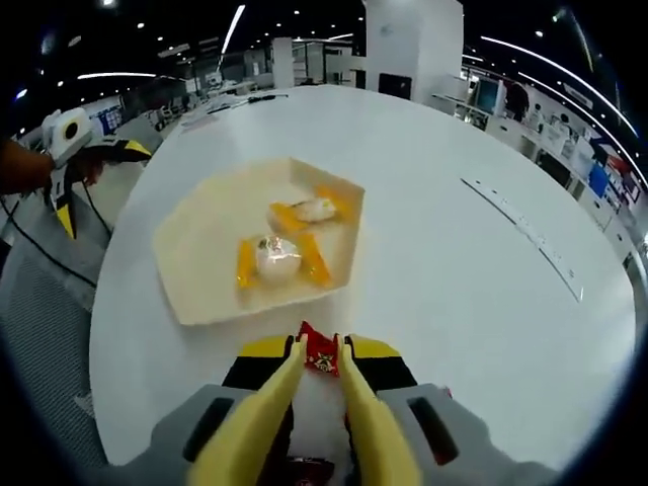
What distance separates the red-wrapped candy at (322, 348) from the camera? About 131 millimetres from the camera.
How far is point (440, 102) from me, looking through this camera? It's about 2136 millimetres away.
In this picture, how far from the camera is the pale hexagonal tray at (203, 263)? About 184 millimetres.
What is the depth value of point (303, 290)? That's 159 millimetres.
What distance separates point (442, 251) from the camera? Its depth is about 191 millimetres.
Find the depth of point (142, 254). 200 millimetres, roughly.
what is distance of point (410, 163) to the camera Point (410, 163) sits about 325 millimetres away.
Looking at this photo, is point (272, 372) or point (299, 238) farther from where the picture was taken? Point (299, 238), by depth.
